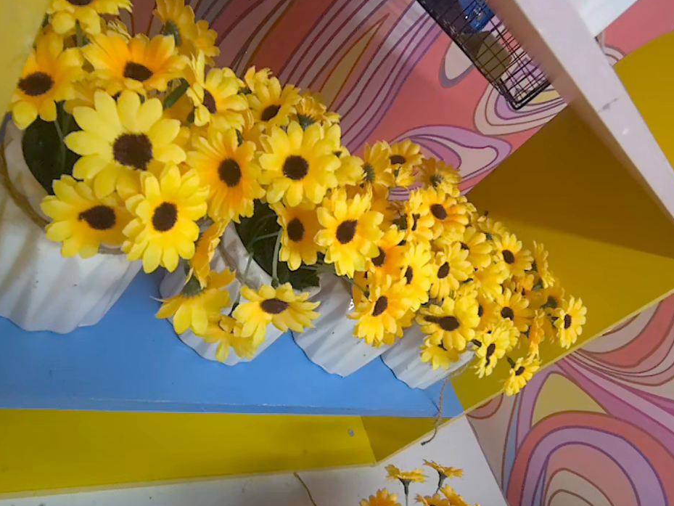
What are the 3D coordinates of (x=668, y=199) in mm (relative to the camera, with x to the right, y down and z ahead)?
(189, -28, 303)

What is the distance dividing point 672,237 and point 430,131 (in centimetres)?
41.2

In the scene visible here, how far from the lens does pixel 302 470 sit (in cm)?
51.4

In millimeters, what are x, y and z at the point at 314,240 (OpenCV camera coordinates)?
(-11, -5, 229)

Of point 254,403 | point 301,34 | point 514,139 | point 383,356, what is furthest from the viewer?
point 514,139

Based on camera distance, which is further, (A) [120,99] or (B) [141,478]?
(B) [141,478]

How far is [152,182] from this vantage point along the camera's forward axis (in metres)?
0.170

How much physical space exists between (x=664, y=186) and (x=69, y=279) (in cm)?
31.8

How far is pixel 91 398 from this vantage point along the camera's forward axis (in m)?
0.250

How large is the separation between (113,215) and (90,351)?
117 mm

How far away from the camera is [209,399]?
307mm

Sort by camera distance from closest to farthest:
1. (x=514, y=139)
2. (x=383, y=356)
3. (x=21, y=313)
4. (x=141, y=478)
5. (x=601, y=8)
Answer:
(x=601, y=8), (x=21, y=313), (x=141, y=478), (x=383, y=356), (x=514, y=139)

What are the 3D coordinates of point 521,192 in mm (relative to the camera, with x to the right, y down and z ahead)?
(197, -61, 554)

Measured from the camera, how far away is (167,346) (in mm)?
306

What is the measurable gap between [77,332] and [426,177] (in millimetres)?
294

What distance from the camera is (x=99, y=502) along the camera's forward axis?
35.4 cm

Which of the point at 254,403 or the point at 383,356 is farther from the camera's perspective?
the point at 383,356

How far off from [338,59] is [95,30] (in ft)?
1.646

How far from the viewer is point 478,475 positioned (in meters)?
0.763

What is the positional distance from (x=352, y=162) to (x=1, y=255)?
183 mm

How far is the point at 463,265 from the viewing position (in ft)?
1.105

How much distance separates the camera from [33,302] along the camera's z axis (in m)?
0.231

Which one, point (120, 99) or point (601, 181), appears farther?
point (601, 181)
